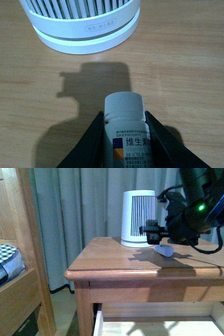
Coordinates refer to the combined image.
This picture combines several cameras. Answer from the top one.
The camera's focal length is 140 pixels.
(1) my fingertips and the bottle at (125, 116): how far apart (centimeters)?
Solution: 1.8
